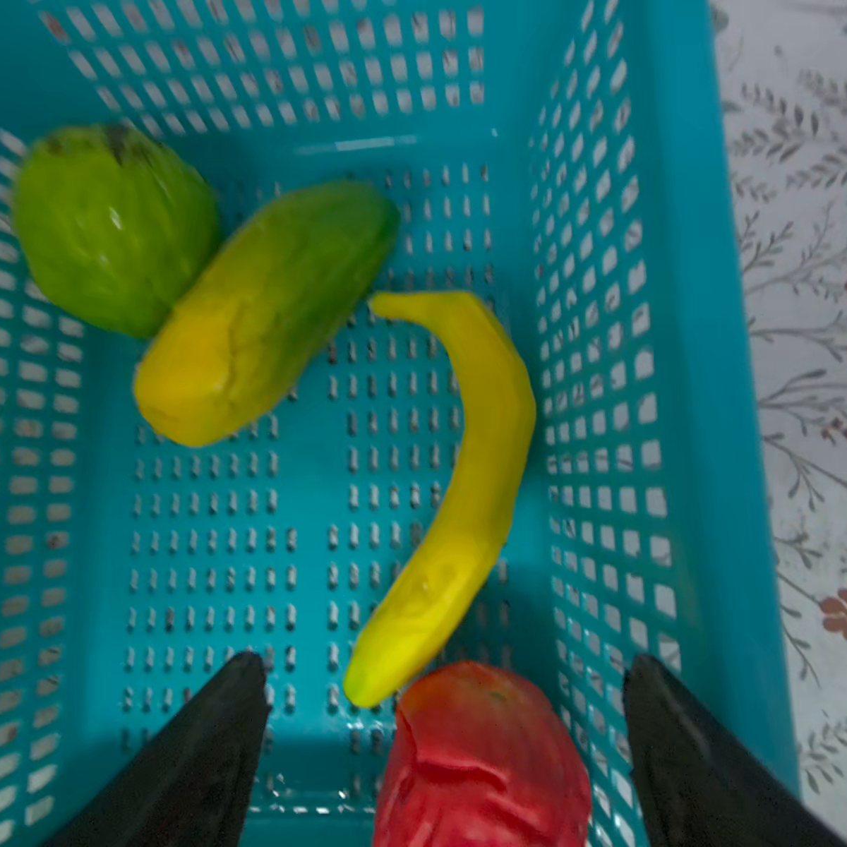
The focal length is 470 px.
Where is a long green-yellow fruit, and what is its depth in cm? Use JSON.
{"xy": [274, 298], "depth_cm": 17.1}
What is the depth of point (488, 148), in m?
0.220
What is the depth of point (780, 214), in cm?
20.6
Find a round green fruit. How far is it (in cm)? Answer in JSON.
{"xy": [113, 207], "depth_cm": 15.7}
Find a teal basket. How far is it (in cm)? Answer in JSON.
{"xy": [29, 569], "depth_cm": 18.3}
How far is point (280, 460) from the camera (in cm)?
20.8
